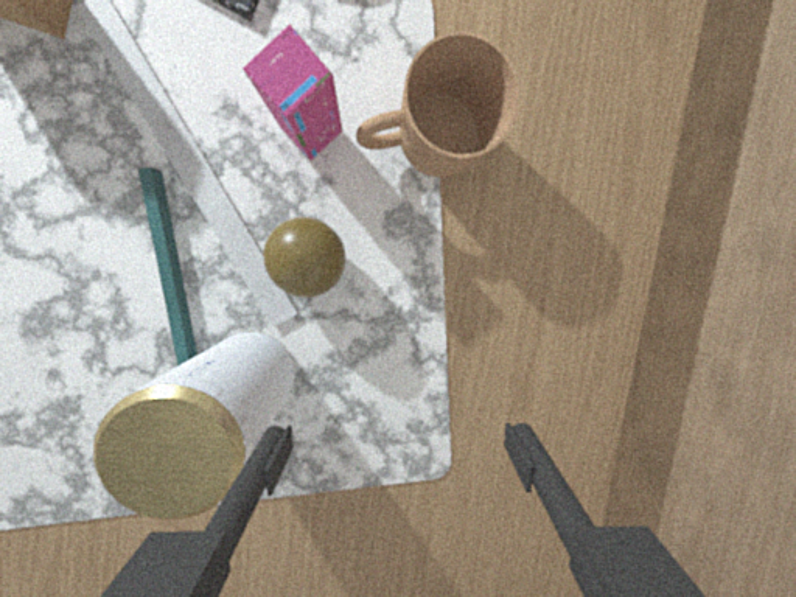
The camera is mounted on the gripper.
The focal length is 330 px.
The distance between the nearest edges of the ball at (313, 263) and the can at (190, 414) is 4.2 centimetres.
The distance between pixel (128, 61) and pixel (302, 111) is 15.7 centimetres.
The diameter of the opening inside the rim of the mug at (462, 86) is 6.8 centimetres.
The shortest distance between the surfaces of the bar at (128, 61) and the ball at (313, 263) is 1.1 centimetres.
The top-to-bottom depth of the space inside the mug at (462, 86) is 6.1 centimetres.
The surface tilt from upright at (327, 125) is 0 degrees.
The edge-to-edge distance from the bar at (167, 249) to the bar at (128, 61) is 1.1 centimetres.
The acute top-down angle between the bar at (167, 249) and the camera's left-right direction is 83 degrees.
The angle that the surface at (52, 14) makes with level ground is 90 degrees.
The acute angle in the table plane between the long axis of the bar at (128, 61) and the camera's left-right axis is 62 degrees.
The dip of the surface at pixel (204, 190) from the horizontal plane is 0 degrees.
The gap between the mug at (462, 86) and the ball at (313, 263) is 5.8 centimetres.
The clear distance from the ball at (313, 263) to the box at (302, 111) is 4.6 centimetres.
